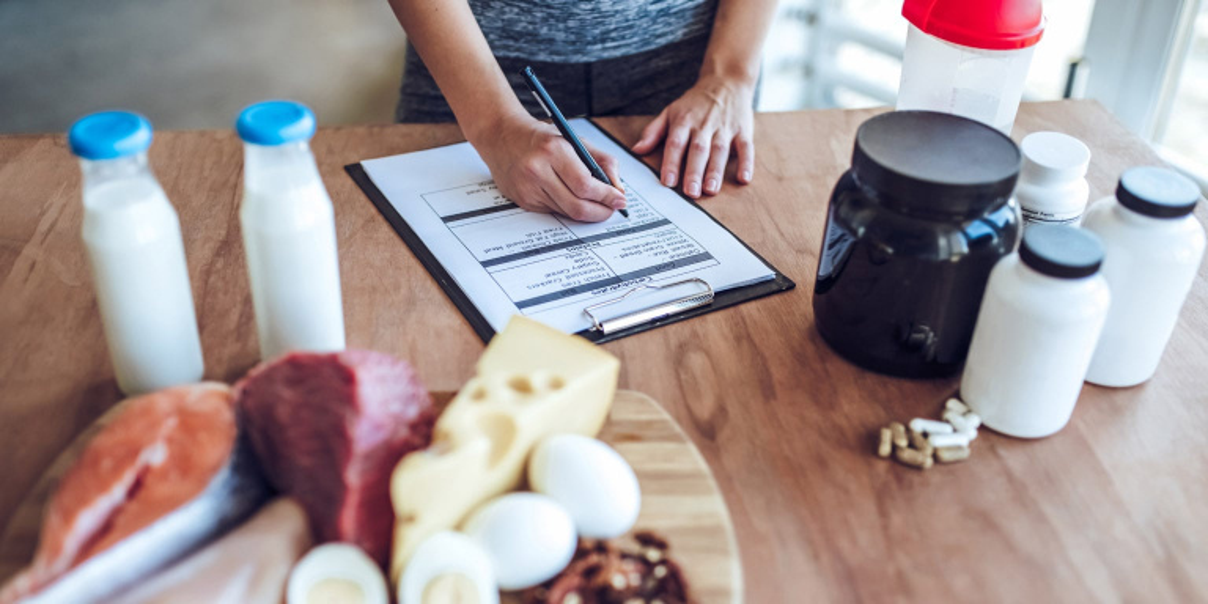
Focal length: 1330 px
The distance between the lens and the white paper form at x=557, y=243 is 1063 mm.
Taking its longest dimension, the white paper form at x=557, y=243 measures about 337 mm.
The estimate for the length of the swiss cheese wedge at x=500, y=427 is 171 mm.
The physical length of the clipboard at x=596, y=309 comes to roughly 345 mm.
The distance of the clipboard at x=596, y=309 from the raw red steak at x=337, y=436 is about 270 mm.
